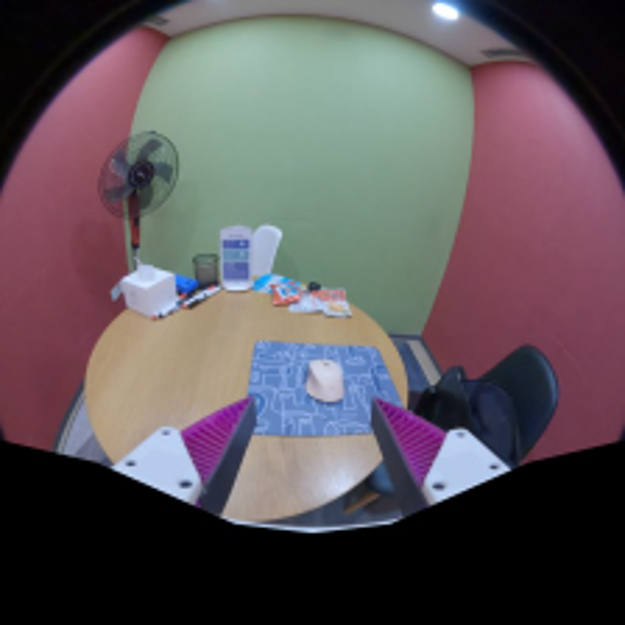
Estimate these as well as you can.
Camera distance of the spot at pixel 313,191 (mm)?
1333
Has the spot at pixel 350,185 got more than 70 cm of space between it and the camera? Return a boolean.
True
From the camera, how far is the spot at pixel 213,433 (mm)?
105
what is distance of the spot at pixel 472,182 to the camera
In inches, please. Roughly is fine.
48
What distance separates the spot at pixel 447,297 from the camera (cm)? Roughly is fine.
161
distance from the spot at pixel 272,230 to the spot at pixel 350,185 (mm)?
569
